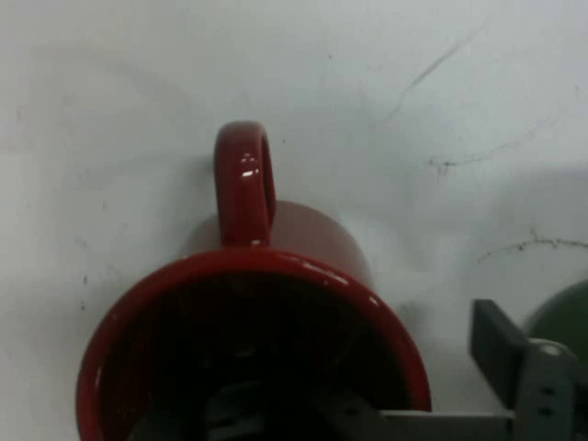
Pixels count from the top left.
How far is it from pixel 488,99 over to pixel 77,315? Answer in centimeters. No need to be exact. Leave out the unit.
20
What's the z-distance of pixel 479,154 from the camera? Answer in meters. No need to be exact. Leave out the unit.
0.23
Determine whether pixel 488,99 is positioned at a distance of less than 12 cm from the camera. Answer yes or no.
No
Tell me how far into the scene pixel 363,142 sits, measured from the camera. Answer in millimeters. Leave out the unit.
228
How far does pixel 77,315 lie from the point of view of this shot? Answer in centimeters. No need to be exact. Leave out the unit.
25
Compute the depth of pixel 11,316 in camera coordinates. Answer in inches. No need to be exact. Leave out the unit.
10
